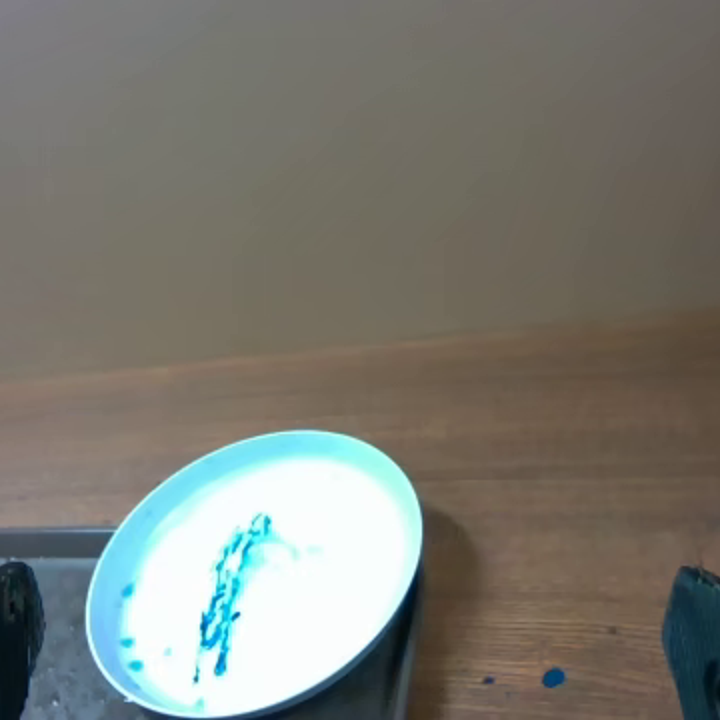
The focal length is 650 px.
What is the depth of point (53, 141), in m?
0.612
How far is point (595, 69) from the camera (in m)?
0.504
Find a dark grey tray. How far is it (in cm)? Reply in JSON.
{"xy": [61, 551], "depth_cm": 42.8}
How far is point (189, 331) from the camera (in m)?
0.683
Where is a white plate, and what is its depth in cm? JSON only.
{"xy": [295, 503], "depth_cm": 39.4}
